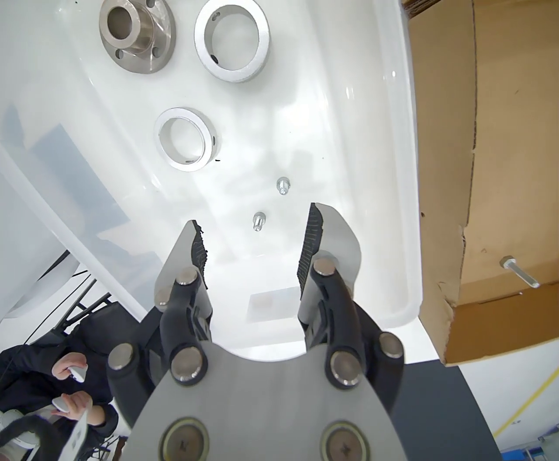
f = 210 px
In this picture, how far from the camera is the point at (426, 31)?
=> That's 11 cm.
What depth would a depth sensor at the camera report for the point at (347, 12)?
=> I'd estimate 13 cm.
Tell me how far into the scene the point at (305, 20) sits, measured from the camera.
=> Estimated at 13 cm.
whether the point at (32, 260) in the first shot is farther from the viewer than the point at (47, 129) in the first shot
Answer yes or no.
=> Yes
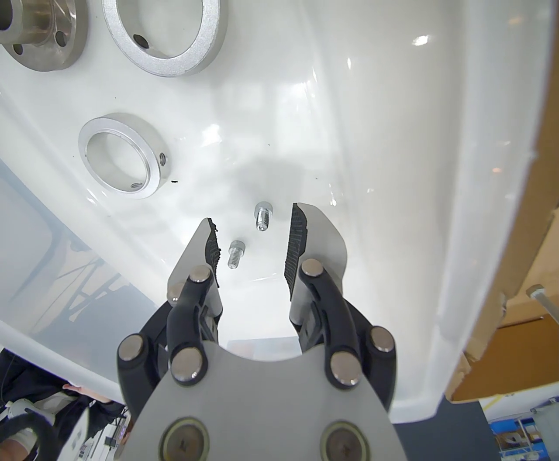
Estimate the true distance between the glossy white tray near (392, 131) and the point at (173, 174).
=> About 13 cm, straight-line.
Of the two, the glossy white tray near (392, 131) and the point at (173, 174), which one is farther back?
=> The point at (173, 174), it's more distant.
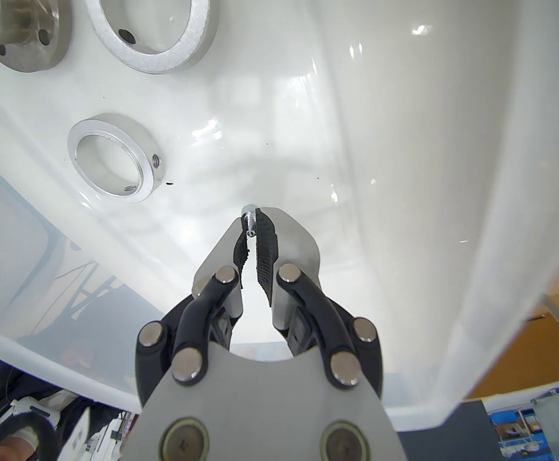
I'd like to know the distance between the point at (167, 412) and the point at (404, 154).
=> 14 cm or so.
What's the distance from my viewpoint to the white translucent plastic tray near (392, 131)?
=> It's 10 cm away.
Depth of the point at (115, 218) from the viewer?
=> Around 16 cm.
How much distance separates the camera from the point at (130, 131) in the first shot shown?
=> Estimated at 18 cm.
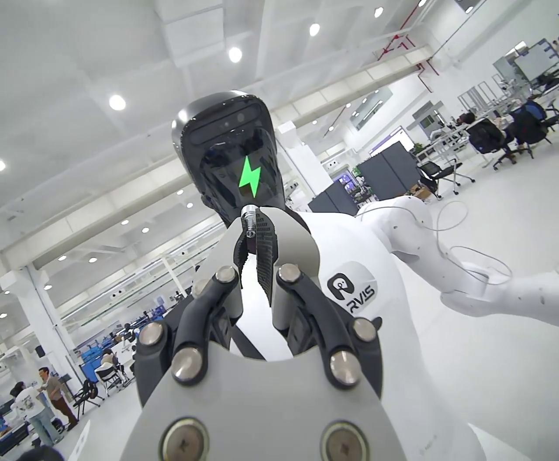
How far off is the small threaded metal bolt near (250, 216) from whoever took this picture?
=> The depth is 13 cm.
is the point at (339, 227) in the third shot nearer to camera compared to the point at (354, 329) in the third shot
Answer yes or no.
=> No
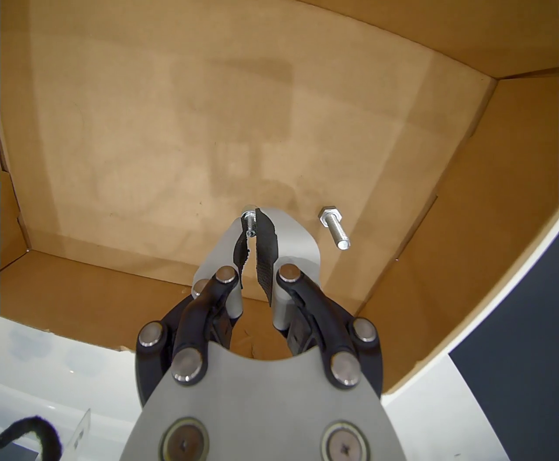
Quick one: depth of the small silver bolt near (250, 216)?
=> The camera is 13 cm from the small silver bolt near (250, 216).
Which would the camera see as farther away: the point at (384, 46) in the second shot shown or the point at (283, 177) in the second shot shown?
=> The point at (283, 177) in the second shot shown, it's more distant.
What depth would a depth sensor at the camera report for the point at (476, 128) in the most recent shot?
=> Roughly 11 cm from the viewpoint.
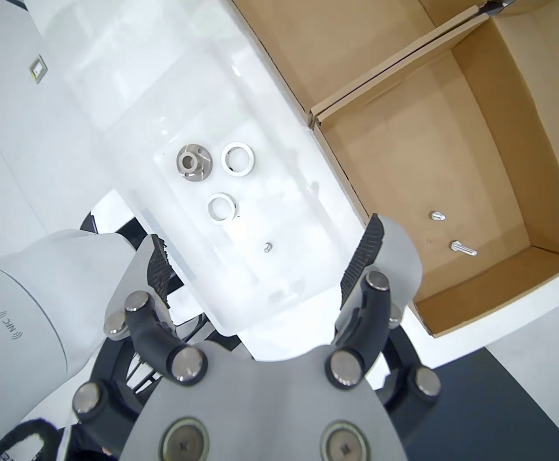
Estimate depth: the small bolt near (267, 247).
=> It's about 34 cm away.
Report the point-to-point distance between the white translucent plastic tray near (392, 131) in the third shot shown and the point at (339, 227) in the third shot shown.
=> Looks like 7 cm.
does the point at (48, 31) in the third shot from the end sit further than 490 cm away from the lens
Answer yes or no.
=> No
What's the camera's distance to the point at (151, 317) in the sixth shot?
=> The depth is 7 cm.
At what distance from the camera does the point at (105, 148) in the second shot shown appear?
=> 13 cm, roughly.
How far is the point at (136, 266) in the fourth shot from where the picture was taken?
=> The point at (136, 266) in the fourth shot sits about 634 cm away.
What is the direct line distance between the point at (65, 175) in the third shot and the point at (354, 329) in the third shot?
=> My estimate is 19 cm.
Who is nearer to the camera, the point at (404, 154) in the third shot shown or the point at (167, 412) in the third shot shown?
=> The point at (167, 412) in the third shot shown sits closer.
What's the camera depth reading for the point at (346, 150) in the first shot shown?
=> Depth: 17 cm.
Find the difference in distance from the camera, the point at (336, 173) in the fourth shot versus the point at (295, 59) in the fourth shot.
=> 198 cm more distance.
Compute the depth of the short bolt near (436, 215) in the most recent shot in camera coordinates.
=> About 28 cm.
